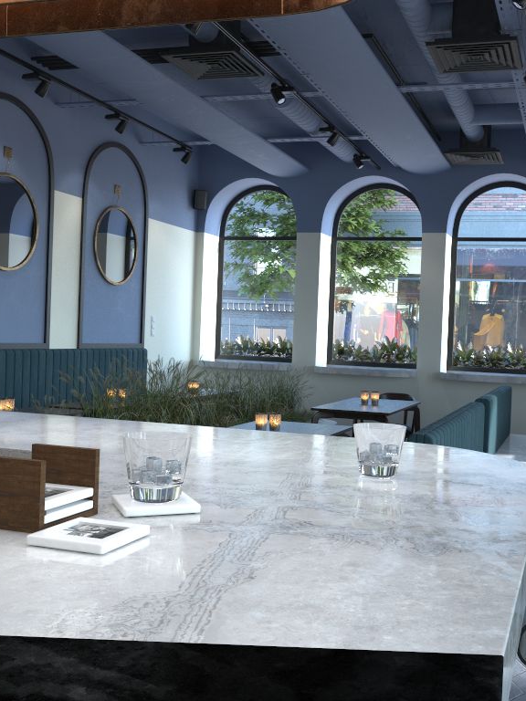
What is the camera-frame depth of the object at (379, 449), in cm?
167.8
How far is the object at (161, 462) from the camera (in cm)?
128.7
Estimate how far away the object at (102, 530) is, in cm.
120.5
